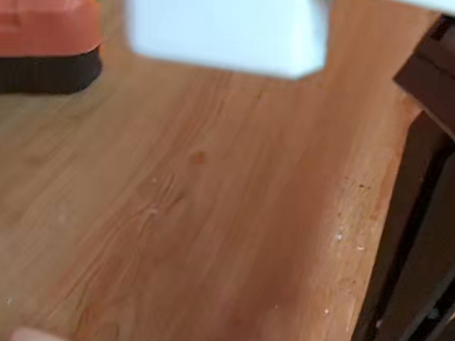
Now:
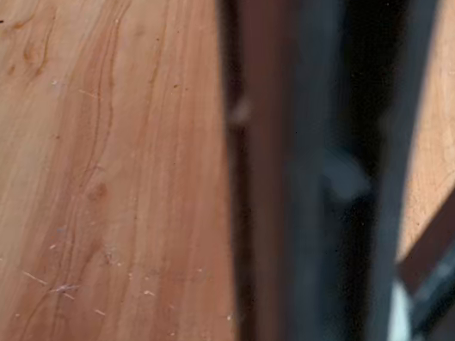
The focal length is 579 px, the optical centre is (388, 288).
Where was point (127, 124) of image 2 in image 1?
[231, 119]
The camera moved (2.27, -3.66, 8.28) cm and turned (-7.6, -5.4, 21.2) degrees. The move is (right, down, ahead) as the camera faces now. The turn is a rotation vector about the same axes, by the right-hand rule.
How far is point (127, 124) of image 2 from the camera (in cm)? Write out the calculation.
In image 1: (231, 119)
Lens distortion: small, but non-square pixels can throw off triangulation
Depth by eye ≈ 28.2 cm
